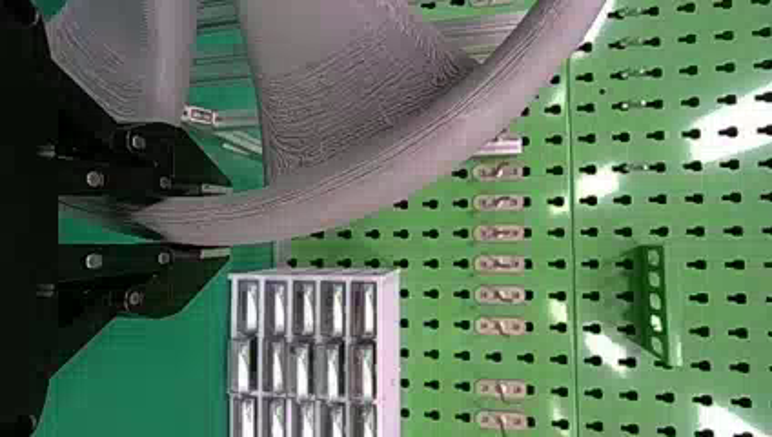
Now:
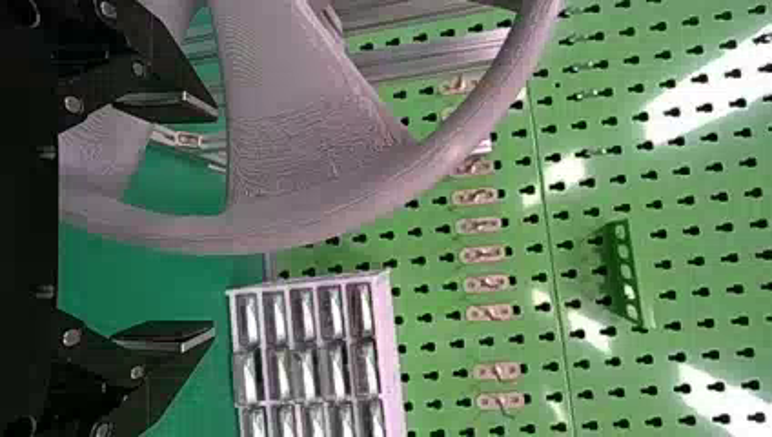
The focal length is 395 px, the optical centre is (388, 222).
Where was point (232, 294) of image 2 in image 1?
[234, 278]
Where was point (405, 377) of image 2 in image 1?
[404, 383]
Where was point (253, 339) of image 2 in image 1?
[252, 327]
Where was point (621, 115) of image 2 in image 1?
[670, 130]
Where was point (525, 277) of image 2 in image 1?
[542, 294]
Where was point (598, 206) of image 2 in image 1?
[631, 226]
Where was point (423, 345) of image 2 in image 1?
[427, 351]
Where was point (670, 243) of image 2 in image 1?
[710, 275]
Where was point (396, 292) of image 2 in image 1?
[403, 293]
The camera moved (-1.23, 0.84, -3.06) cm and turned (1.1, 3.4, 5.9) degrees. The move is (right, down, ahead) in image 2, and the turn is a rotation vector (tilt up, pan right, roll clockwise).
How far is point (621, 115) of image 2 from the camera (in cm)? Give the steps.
In image 1: (670, 130)
Lens distortion: small
Corrected for the turn = (670, 130) rotated by (-1.1, -3.4, -5.9) degrees = (625, 115)
Parallax in x = 625 - 621 = 4 px, too small to triangulate
Estimated depth ≈ 65.4 cm
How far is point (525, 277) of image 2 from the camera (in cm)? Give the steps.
In image 1: (542, 294)
Lens distortion: small
Corrected for the turn = (542, 294) rotated by (-1.1, -3.4, -5.9) degrees = (523, 285)
Parallax in y = 285 - 277 = 8 px, too small to triangulate
Estimated depth ≈ 65.9 cm
